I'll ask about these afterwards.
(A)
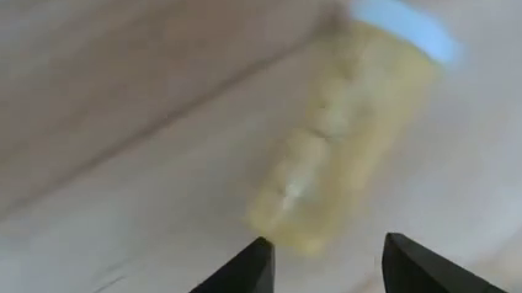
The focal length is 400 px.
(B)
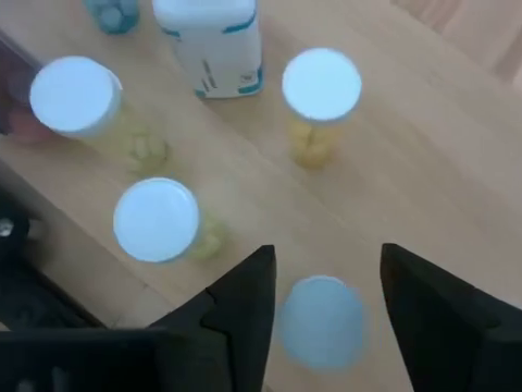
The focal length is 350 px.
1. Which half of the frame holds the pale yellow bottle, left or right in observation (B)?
left
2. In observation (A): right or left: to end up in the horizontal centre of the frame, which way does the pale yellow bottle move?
left
